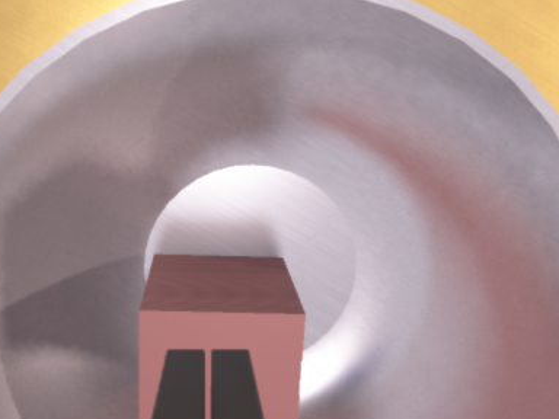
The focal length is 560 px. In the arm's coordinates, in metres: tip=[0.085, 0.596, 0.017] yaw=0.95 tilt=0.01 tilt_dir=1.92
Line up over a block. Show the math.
Block: at (226, 319)
Going straight down, the gripper lands at: (206, 241)
Gap right in the image: about 0.005 m
Gap up in the image: about -0.006 m
Image right, in the arm's axes = (cos(yaw), sin(yaw)) = (cos(0.95), sin(0.95)) = (0.582, 0.813)
Image up, in the arm's axes = (-sin(yaw), cos(yaw)) = (-0.813, 0.582)
Move = gap right * image right + gap up * image up = 0.005 * (0.582, 0.813) + (-0.006) * (-0.813, 0.582) = (0.008, 0.001) m
Goal = tip + move = (0.085, 0.596) + (0.008, 0.001) = (0.093, 0.597) m
Length of the move = sqrt(0.008^2 + 0.001^2) = 0.008 m
Lined up before moving (within 0.02 m)? 0.008 < 0.02, so yes
